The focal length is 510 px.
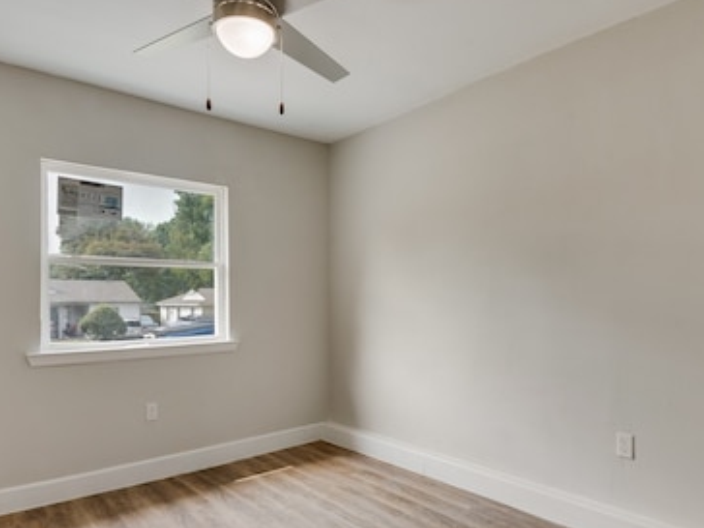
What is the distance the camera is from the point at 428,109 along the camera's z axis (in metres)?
3.54

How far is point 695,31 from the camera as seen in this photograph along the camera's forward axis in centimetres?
232

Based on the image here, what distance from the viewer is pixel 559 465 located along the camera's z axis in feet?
8.63

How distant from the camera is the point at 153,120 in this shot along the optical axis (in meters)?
3.45

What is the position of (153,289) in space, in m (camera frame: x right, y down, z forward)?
(-1.34, 0.18, 3.42)

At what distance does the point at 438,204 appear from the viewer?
343cm

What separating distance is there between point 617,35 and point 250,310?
2823 mm

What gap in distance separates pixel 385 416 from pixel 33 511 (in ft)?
7.46

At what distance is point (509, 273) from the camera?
9.75 feet

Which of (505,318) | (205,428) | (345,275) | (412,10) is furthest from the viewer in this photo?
(345,275)

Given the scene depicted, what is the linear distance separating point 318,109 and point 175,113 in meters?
0.97

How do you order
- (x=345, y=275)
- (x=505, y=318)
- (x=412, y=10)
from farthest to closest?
(x=345, y=275), (x=505, y=318), (x=412, y=10)

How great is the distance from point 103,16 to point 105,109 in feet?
2.92

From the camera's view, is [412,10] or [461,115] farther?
[461,115]

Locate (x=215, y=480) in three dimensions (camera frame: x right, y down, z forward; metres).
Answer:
(-0.90, 1.43, 3.23)

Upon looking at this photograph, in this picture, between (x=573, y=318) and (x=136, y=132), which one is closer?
(x=573, y=318)

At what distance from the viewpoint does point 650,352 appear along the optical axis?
2353 mm

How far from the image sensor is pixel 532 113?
9.59 feet

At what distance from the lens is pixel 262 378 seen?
386cm

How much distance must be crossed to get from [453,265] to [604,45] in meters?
1.41

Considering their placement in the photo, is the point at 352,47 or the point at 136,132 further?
the point at 136,132

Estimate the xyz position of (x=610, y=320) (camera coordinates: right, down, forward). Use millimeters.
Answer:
(1278, 285, 2504)

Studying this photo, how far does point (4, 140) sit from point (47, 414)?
1.57m
